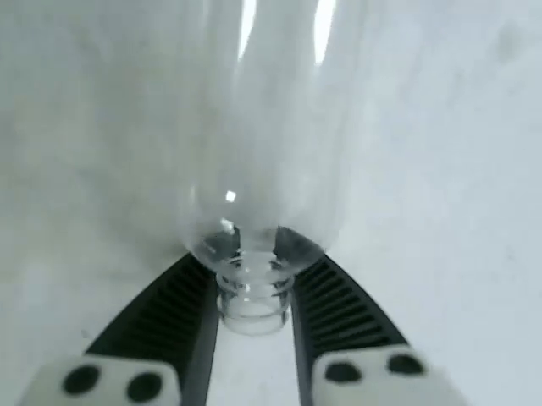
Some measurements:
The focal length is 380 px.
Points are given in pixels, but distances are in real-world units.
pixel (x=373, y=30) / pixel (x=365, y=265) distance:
2.9 inches
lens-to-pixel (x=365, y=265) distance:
5.2 inches
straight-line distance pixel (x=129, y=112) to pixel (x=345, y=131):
2.5 inches
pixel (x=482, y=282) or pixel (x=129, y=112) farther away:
pixel (x=482, y=282)
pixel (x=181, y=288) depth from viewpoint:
4.0 inches
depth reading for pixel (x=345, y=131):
4.6 inches
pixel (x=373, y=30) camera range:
4.3 inches
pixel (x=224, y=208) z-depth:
4.7 inches
